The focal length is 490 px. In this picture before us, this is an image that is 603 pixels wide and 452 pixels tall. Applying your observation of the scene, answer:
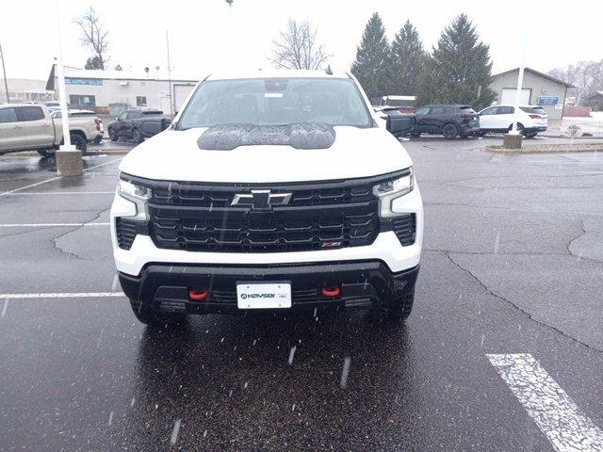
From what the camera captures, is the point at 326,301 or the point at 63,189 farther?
the point at 63,189

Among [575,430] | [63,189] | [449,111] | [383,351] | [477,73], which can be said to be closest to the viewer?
[575,430]

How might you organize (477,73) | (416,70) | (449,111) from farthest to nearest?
(416,70), (477,73), (449,111)

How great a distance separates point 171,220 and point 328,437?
154 cm

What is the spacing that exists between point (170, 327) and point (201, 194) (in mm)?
1469

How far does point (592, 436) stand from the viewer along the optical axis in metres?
2.61

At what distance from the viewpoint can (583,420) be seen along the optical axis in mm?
2746

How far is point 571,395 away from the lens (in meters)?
2.99

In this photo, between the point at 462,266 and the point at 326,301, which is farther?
the point at 462,266

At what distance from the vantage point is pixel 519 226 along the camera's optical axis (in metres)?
7.20

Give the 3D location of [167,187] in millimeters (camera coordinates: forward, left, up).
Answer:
(2986, 814, 231)

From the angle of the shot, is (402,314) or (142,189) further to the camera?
(402,314)

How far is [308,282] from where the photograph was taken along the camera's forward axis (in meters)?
2.94

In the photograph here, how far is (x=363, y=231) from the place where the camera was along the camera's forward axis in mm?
3033

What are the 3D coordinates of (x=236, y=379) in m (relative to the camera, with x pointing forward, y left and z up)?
(3.21, 0.43, -1.00)

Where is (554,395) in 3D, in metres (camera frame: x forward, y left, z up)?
(2.98, -1.53, -1.03)

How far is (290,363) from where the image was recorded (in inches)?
134

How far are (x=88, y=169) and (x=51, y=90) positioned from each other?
2611 inches

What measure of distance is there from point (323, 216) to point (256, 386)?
46.0 inches

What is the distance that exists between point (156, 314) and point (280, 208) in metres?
1.48

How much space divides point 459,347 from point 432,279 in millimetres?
1442

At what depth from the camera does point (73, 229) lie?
7285 mm

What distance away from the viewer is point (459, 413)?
2.81 meters
